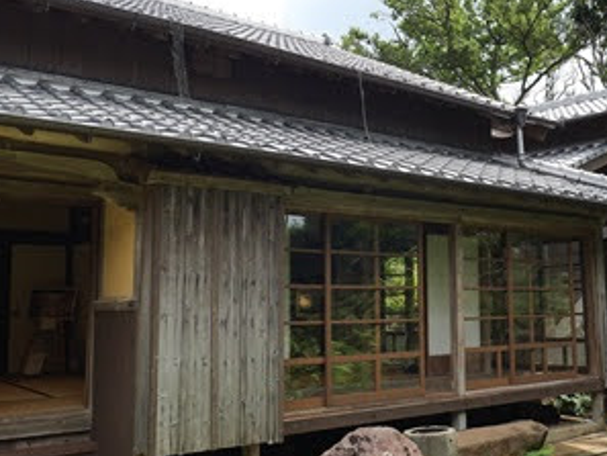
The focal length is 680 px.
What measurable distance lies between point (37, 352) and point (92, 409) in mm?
3770

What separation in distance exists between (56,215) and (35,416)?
4702 millimetres

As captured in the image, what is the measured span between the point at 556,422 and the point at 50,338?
7.05 meters

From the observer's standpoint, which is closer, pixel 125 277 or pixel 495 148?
pixel 125 277

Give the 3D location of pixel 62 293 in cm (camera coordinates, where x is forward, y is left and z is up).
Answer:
(1009, 342, -93)

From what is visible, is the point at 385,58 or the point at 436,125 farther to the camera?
the point at 385,58

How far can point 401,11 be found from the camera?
23.0 m

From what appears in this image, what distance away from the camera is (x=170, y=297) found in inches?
219

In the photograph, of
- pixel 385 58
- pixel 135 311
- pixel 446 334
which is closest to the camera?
pixel 135 311

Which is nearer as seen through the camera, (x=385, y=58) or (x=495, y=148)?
(x=495, y=148)

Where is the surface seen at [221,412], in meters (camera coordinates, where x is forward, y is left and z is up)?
(5.77, 0.67, -1.53)

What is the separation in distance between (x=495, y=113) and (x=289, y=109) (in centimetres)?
348

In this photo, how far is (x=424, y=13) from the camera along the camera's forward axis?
22.6 m

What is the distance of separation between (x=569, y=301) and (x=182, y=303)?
5811 millimetres

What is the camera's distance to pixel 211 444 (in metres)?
5.70

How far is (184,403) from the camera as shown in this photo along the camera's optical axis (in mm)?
5586

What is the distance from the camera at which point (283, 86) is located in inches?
324

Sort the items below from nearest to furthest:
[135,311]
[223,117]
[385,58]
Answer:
1. [135,311]
2. [223,117]
3. [385,58]

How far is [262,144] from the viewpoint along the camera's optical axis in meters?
5.67

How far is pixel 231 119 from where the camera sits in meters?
6.73

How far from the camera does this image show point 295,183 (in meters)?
6.48

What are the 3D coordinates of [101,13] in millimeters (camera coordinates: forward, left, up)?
(6713, 1929, 2071)

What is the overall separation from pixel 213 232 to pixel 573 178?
5.61m
